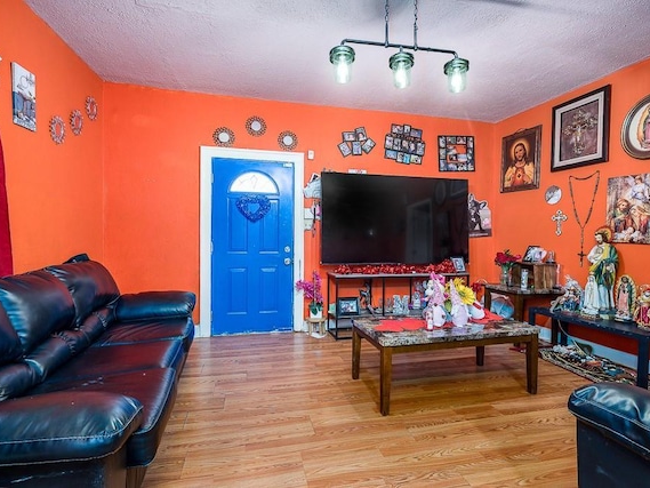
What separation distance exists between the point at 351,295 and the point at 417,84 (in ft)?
8.08

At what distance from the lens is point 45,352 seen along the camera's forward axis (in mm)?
1682

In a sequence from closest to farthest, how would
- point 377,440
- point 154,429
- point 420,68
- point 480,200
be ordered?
point 154,429
point 377,440
point 420,68
point 480,200

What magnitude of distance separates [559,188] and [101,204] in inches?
193

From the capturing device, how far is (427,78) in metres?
3.33

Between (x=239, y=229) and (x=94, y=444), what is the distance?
300 centimetres

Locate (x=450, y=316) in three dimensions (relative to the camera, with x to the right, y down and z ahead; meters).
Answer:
(0.97, 0.55, 2.61)

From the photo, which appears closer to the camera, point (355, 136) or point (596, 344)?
point (596, 344)

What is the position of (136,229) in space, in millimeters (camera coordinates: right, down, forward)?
(-2042, -161, 3662)

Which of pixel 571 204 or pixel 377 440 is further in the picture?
pixel 571 204

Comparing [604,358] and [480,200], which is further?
[480,200]

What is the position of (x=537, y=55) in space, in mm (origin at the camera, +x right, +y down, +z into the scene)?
(1813, -1609, 2902)

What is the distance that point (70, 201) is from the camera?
2.88 meters

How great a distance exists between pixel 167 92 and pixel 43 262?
2.16 m

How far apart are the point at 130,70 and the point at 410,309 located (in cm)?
394

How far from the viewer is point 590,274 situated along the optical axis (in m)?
3.18

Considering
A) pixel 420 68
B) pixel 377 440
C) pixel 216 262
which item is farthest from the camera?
pixel 216 262

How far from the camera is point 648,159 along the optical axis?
291 centimetres

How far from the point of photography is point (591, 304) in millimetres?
3116

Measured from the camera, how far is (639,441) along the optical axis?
1027 mm

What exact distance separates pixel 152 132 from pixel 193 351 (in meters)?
2.36

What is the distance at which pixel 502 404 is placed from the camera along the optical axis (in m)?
2.35

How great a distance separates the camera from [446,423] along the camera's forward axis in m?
2.11
